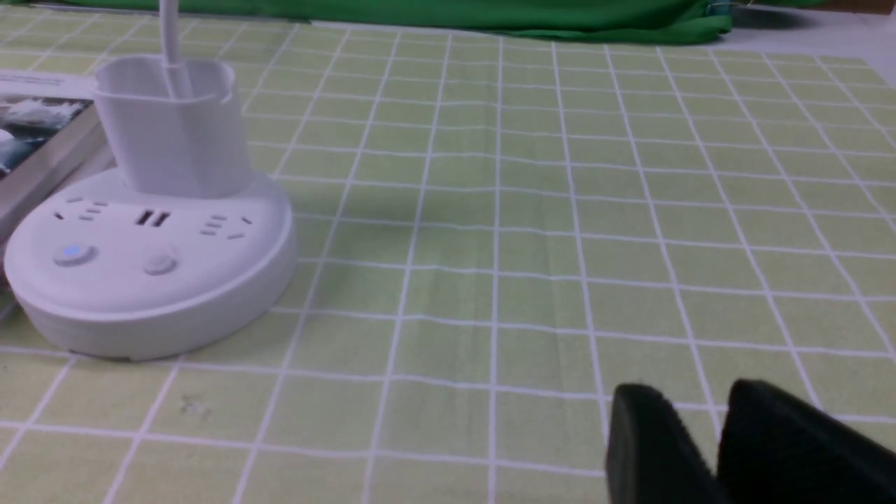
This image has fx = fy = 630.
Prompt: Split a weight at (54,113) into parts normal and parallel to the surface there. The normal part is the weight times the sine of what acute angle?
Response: Approximately 88°

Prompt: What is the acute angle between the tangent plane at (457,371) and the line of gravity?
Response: Approximately 90°

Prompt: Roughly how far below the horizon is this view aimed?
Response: Approximately 40°

